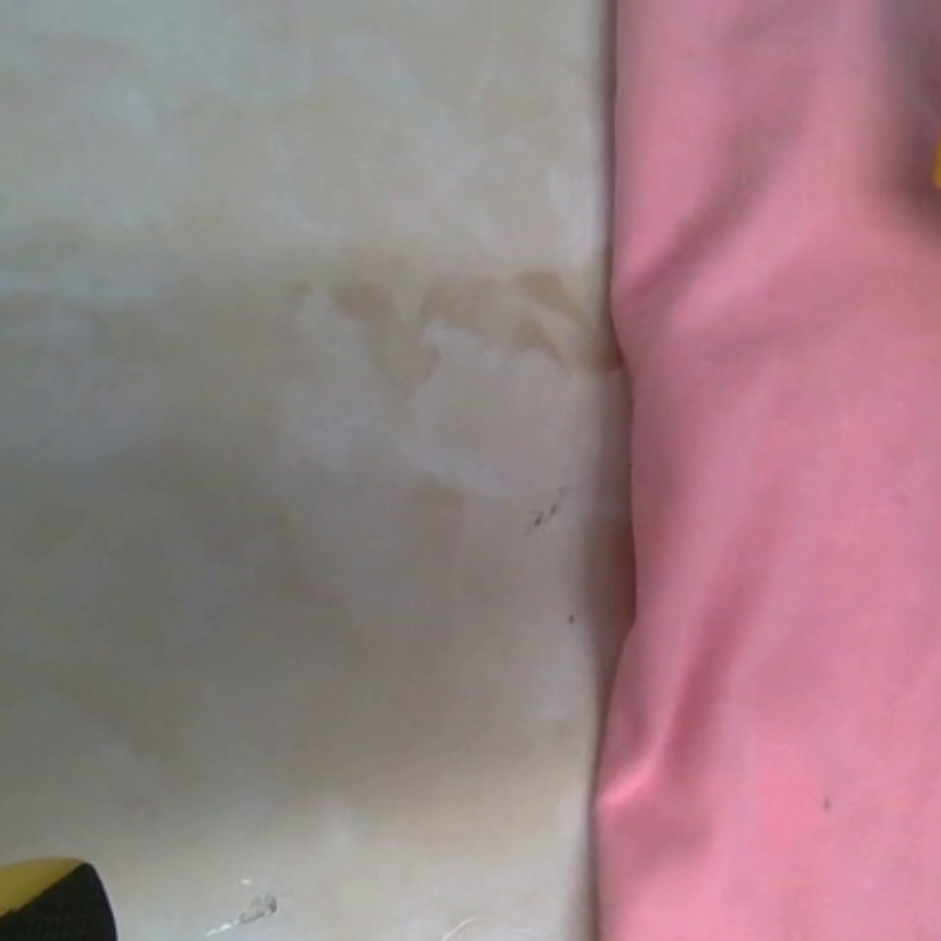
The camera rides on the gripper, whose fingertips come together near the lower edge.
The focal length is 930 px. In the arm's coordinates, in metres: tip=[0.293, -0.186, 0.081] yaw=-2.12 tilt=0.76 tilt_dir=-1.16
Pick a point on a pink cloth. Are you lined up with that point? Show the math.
Pink cloth: at (880, 727)
Going straight down, the gripper lands at: (368, 834)
Offset right in the picture ≈ 0.113 m
Offset up in the picture ≈ 0.018 m
Picture right, in the arm's axes = (cos(yaw), sin(yaw)) = (cos(-2.12), sin(-2.12)) = (-0.522, -0.853)
Picture up, in the arm's axes = (-sin(yaw), cos(yaw)) = (0.853, -0.522)
Move = offset right · picture right + offset up · picture up = 0.113 · (-0.522, -0.853) + 0.018 · (0.853, -0.522) = (-0.044, -0.106) m
New position = tip + move = (0.293, -0.186) + (-0.044, -0.106) = (0.249, -0.292) m
Distance to move = √((-0.044)² + (-0.106)²) = 0.115 m
Lined up (within 0.02 m)? 0.115 ≥ 0.02, so no
